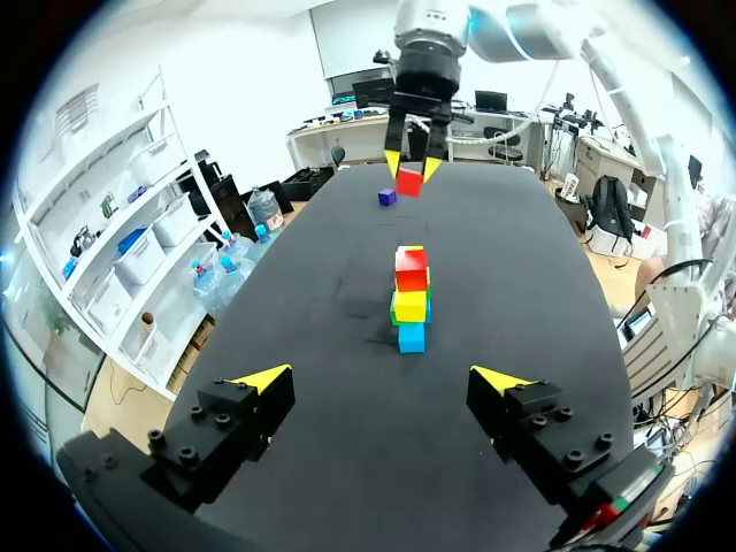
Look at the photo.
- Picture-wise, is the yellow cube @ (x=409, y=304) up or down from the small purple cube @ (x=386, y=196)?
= down
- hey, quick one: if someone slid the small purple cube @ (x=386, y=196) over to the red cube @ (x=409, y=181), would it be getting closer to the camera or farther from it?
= closer
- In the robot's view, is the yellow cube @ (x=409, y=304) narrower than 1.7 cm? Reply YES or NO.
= NO
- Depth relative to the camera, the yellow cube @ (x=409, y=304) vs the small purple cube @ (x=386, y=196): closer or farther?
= closer
